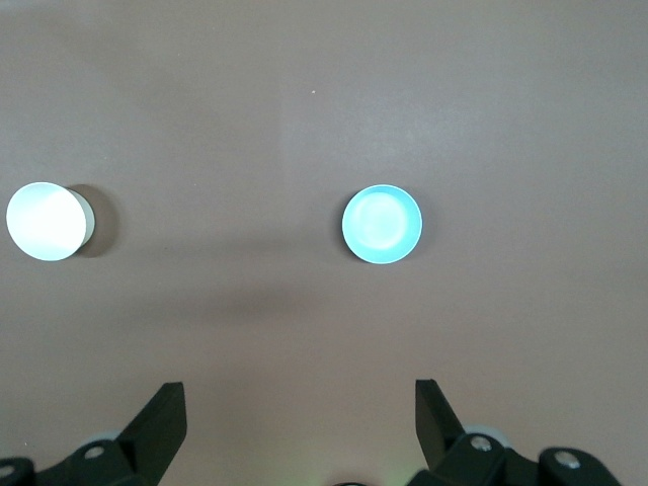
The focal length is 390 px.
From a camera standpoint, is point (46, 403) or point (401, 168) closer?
point (401, 168)

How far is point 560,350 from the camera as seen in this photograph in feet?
2.203

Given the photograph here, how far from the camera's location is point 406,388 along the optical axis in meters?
0.686

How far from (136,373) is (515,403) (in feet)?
2.211

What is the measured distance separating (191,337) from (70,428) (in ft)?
0.963

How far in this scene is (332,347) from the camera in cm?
67.5

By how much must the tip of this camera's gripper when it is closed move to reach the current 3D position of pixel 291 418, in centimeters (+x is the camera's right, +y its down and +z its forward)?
(-5.3, 25.2, 53.5)

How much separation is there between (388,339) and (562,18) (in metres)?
0.568

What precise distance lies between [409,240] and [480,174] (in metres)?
0.157

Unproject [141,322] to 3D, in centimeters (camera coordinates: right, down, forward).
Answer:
(-31.9, 13.4, 67.1)

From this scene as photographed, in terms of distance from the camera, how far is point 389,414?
0.695 m

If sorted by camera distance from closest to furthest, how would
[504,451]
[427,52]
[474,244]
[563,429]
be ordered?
[504,451]
[427,52]
[474,244]
[563,429]

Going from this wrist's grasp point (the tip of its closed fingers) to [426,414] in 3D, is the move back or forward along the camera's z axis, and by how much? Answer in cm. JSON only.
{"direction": "back", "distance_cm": 3.2}

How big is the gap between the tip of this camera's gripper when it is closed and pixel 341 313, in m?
0.505

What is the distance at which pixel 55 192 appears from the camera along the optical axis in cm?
58.7

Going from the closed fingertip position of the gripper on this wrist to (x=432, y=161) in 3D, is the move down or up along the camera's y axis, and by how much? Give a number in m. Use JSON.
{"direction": "up", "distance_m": 0.192}

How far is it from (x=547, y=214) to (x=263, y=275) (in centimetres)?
47.5

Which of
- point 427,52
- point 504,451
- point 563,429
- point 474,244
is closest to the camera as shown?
point 504,451

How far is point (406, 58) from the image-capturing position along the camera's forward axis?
1.954ft

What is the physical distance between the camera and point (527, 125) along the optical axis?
61.0 centimetres

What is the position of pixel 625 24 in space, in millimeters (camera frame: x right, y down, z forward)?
(448, -330, 584)

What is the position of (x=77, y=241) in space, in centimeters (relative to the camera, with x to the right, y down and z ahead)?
(-38.0, -0.5, 59.3)

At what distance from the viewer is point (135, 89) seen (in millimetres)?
607

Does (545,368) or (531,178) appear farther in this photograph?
(545,368)

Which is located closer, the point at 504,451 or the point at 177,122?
the point at 504,451

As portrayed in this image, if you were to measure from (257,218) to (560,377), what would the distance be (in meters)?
0.591

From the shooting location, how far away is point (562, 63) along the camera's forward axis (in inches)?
23.39
